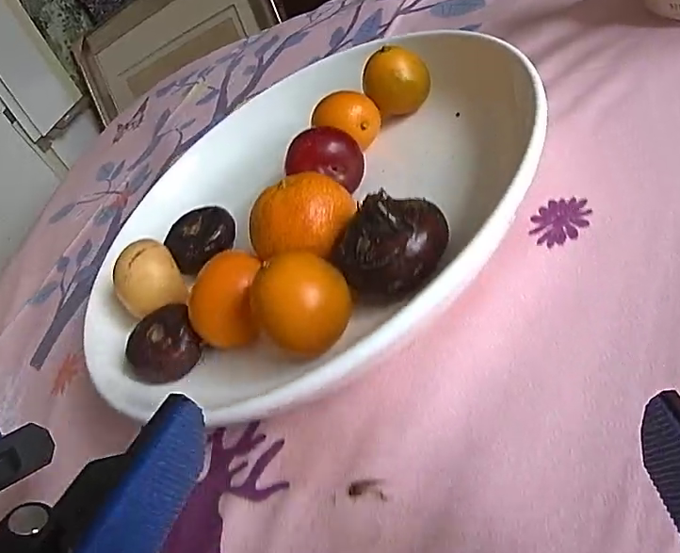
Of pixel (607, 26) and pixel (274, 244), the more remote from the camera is pixel (607, 26).
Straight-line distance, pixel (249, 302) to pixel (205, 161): 16.7 cm.
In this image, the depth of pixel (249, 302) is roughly 23.6 cm.
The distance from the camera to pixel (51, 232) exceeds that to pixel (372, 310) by 31.9 cm.
